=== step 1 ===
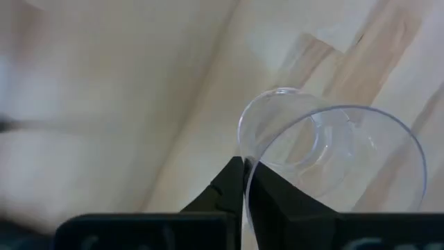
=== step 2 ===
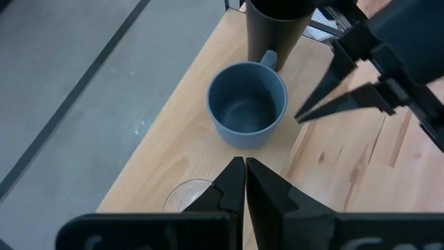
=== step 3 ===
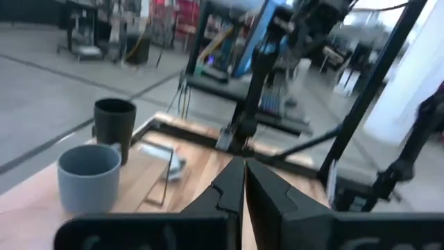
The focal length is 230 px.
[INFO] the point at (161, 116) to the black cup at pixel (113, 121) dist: 64.7 centimetres
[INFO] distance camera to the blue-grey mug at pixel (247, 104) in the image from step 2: 30.6 centimetres
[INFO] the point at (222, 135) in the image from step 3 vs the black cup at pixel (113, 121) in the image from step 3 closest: the black cup at pixel (113, 121) in the image from step 3
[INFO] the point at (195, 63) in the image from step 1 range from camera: 18.0 centimetres
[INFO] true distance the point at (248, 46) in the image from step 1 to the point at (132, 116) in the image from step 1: 11.1 centimetres
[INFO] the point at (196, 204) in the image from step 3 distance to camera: 6.3 centimetres
